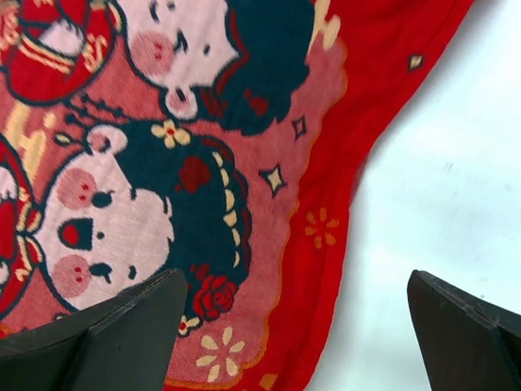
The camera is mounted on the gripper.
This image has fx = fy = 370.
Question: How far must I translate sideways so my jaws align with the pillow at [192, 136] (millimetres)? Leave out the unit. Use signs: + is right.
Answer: -77

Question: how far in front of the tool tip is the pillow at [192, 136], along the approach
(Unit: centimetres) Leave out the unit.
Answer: 13.8

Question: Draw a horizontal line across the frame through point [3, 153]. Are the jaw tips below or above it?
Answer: below

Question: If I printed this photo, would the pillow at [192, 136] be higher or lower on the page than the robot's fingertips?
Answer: higher

